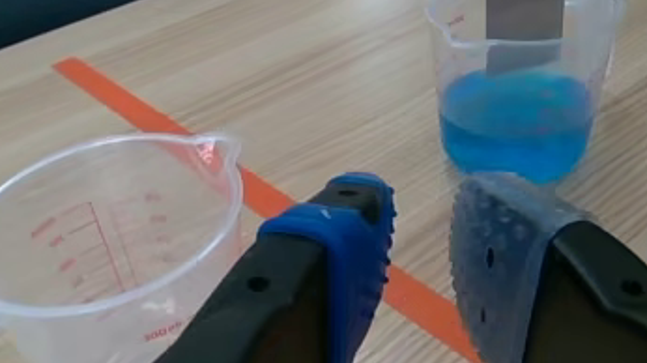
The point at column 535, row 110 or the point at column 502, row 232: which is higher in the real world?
The point at column 502, row 232.
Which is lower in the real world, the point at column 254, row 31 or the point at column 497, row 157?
The point at column 254, row 31.
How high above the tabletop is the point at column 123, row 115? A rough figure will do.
~0 centimeters.
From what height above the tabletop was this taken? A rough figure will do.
~22 centimeters.
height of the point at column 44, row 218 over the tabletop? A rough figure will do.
~7 centimeters.
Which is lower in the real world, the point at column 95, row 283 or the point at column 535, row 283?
The point at column 95, row 283.
